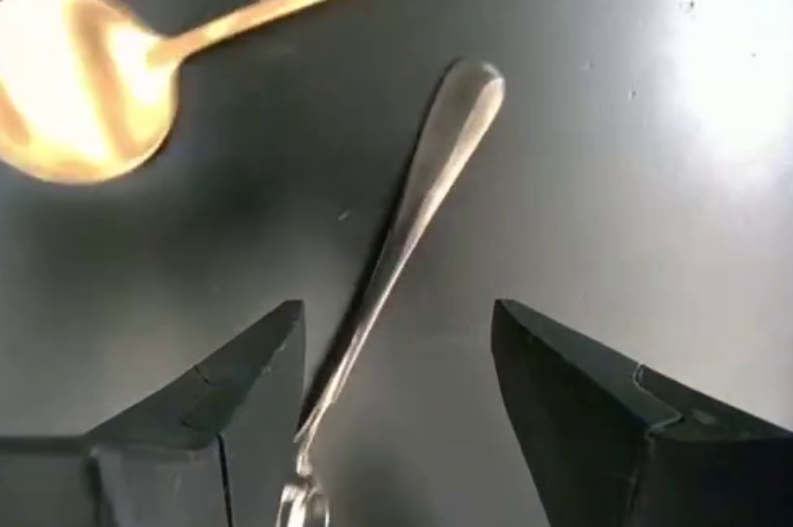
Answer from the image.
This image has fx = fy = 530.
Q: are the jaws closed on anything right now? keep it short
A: No, they're open
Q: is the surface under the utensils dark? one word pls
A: Yes
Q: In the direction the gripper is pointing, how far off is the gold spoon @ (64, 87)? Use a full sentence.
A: Along where the gripper points, the separation between its tips and the gold spoon @ (64, 87) is 2.9 centimetres.
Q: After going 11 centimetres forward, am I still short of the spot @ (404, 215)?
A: no
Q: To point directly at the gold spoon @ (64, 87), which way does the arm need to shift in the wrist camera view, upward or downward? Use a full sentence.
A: The gripper, to aim squarely at the gold spoon @ (64, 87), must move in the image up.
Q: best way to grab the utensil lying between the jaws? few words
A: Pinch across its handle
